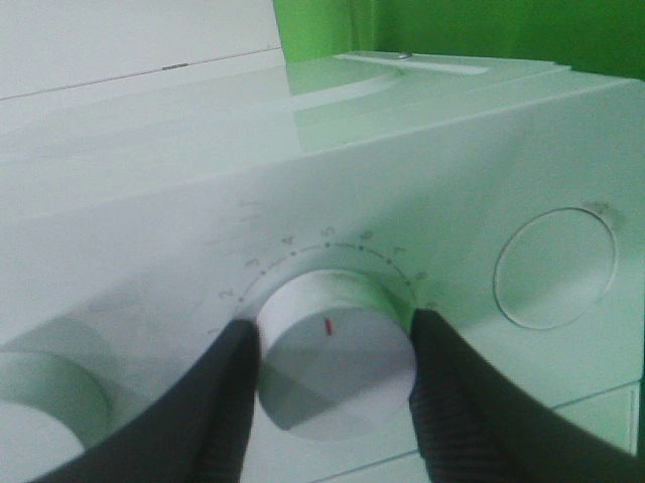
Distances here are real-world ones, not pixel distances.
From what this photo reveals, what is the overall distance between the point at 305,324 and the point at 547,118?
0.245 ft

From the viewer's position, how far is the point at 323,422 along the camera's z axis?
11.4 cm

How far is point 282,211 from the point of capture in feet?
0.37

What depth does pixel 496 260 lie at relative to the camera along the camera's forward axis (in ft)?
0.42

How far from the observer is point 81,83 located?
637 mm

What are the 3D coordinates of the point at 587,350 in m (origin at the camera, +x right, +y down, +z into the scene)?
(0.075, 0.036, 0.144)

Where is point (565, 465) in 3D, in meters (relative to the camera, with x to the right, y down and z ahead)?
(0.032, 0.031, 0.066)

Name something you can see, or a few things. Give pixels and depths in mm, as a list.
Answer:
- smooth round white knob [332, 378]: 110 mm

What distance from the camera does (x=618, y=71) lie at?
0.16m

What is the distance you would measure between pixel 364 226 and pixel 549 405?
0.272 feet

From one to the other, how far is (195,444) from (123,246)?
0.179 ft

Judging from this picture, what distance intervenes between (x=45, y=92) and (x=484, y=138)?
0.65m

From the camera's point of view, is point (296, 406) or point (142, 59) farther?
point (142, 59)

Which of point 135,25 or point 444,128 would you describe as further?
point 135,25

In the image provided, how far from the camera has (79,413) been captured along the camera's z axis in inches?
4.34

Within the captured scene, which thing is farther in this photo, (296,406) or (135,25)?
(135,25)

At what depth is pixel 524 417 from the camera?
8.1 cm

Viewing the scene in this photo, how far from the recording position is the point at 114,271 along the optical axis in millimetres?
112
